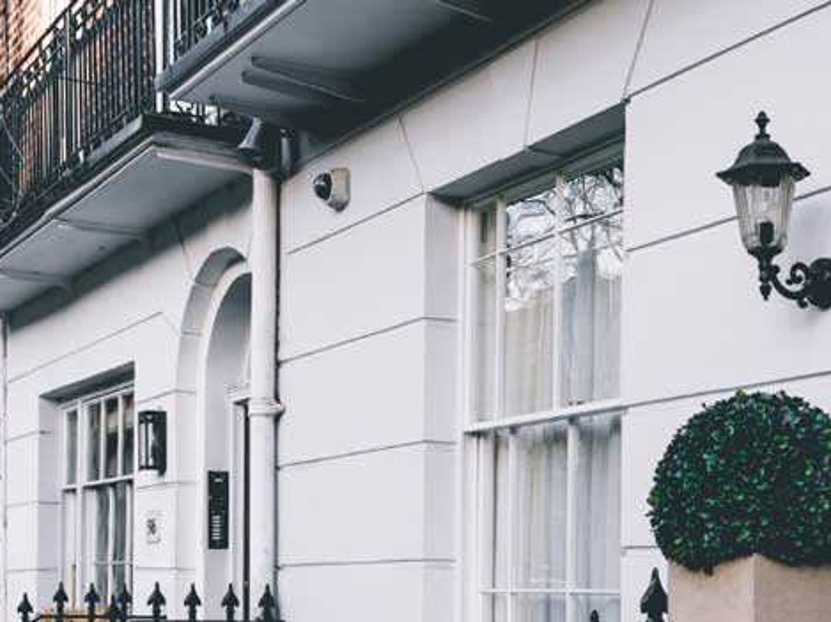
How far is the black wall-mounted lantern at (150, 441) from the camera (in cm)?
918.8
